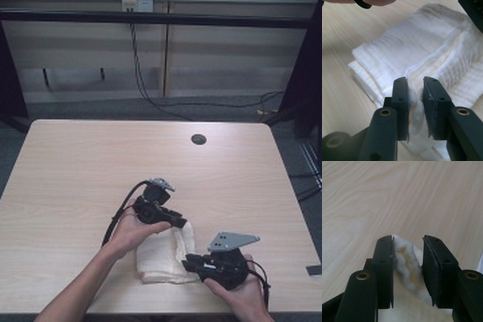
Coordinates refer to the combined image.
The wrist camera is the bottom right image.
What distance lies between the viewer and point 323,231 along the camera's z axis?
134mm

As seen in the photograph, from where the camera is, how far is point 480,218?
224 mm

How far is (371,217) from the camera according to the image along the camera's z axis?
0.519ft

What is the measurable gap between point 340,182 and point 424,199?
95mm

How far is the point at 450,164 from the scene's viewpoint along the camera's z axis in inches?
9.81

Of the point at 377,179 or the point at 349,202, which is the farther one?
the point at 377,179

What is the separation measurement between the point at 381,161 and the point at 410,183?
4.4 centimetres

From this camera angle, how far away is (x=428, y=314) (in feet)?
0.467

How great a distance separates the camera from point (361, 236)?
146 mm

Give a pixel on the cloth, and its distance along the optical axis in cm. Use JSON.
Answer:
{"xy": [406, 262], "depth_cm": 10.1}

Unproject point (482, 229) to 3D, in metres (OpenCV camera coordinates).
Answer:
(0.100, -0.016, 0.216)

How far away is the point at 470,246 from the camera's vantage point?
7.68 inches

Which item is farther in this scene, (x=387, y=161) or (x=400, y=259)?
(x=387, y=161)

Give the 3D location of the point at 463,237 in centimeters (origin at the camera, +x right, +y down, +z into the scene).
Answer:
(7.0, -0.5, 19.6)

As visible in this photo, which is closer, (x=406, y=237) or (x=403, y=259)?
(x=403, y=259)

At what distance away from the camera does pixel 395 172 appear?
0.643 ft

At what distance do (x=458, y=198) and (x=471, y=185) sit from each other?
0.045 meters

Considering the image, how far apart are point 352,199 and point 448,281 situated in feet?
0.398
